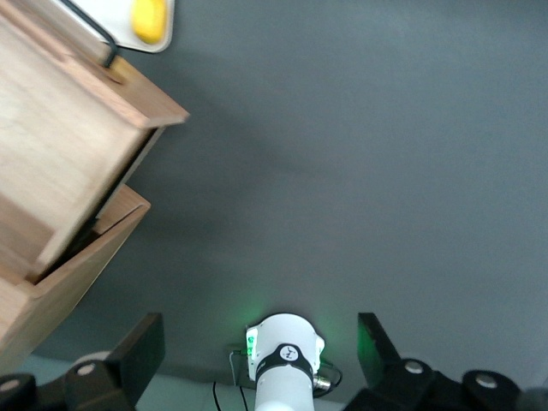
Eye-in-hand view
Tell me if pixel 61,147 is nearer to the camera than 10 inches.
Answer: no
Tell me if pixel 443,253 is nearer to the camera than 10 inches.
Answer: no
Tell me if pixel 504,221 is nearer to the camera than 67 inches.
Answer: yes
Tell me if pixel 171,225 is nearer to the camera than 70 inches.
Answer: yes
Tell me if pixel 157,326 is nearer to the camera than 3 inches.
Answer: no
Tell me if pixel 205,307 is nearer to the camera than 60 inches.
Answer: yes
